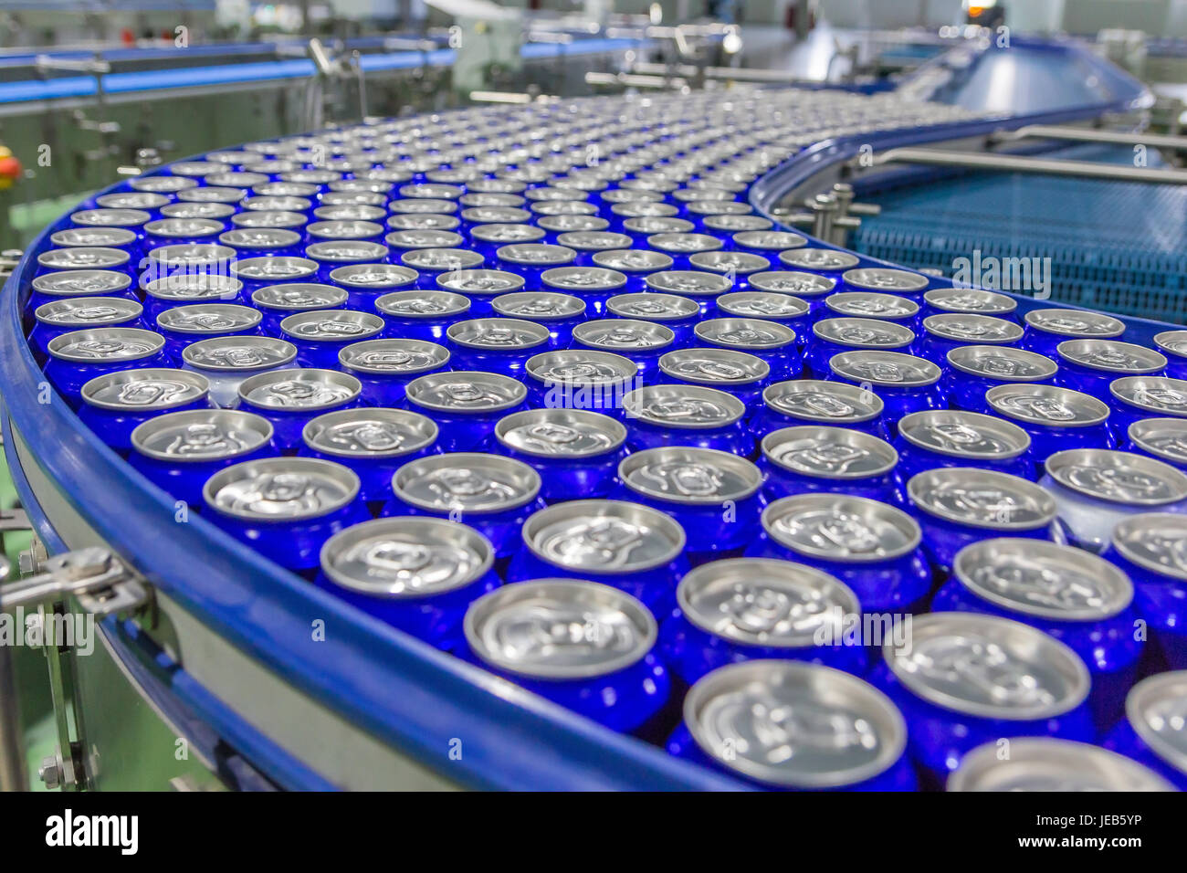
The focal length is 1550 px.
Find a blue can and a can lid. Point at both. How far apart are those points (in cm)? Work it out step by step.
Blue can: pixel (794, 730), depth ~ 38.8 cm
Can lid: pixel (1051, 767), depth ~ 37.6 cm
Difference in the image plane ~ 6.1 cm
Depth difference = 38.8 - 37.6 = 1.2 cm
Total distance = sqrt(difference in the image plane**2 + depth difference**2) = sqrt(6.1**2 + 1.2**2) = 6.2 cm
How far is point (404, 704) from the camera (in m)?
0.404
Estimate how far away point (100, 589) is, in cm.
47.2
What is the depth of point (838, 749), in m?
0.384
